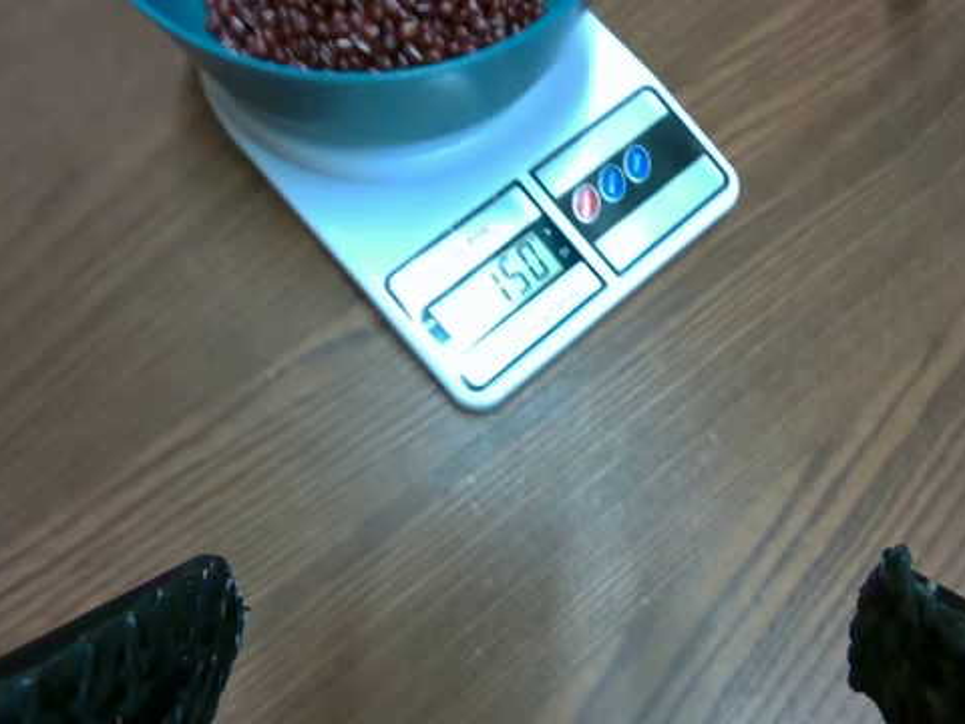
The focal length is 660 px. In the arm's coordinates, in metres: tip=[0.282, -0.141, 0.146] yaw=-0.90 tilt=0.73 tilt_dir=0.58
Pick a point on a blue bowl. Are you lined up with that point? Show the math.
Blue bowl: at (393, 107)
Going straight down, the gripper lands at: (522, 566)
Offset right in the picture ≈ -0.044 m
Offset up in the picture ≈ 0.132 m
Picture right, in the arm's axes = (cos(yaw), sin(yaw)) = (cos(-0.90), sin(-0.90)) = (0.622, -0.783)
Picture up, in the arm's axes = (-sin(yaw), cos(yaw)) = (0.783, 0.622)
Move = offset right * picture right + offset up * picture up = -0.044 * (0.622, -0.783) + 0.132 * (0.783, 0.622) = (0.076, 0.117) m
New position = tip + move = (0.282, -0.141) + (0.076, 0.117) = (0.358, -0.024) m
Length of the move = sqrt(0.076^2 + 0.117^2) = 0.140 m
Lined up (within 0.02 m)? 0.140 >= 0.02, so no
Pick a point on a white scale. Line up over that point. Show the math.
White scale: at (497, 228)
Going straight down, the gripper lands at: (522, 566)
Offset right in the picture ≈ -0.014 m
Offset up in the picture ≈ 0.127 m
Picture right, in the arm's axes = (cos(yaw), sin(yaw)) = (cos(-0.90), sin(-0.90)) = (0.622, -0.783)
Picture up, in the arm's axes = (-sin(yaw), cos(yaw)) = (0.783, 0.622)
Move = offset right * picture right + offset up * picture up = -0.014 * (0.622, -0.783) + 0.127 * (0.783, 0.622) = (0.091, 0.090) m
New position = tip + move = (0.282, -0.141) + (0.091, 0.090) = (0.373, -0.051) m
Length of the move = sqrt(0.091^2 + 0.090^2) = 0.128 m
Lined up before the move (within 0.02 m)? 0.128 >= 0.02, so no
